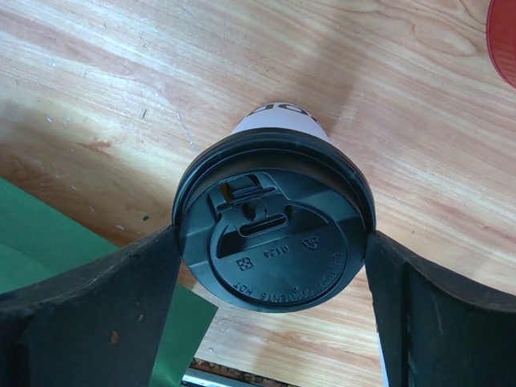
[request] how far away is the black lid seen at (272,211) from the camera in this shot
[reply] 13.2 cm
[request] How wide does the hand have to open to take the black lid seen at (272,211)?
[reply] 7.8 cm
